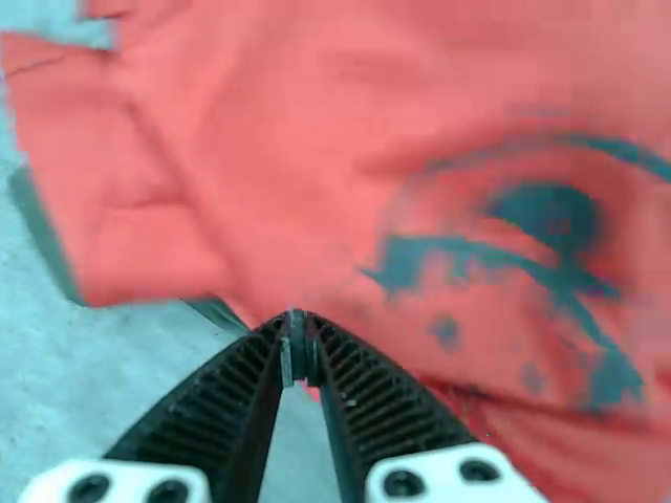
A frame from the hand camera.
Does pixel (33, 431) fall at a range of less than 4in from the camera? no
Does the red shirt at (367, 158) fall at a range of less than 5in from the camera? no
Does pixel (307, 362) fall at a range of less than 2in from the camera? no
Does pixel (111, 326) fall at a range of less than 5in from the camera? no
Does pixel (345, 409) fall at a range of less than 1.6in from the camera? no
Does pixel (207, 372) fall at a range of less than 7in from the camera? yes
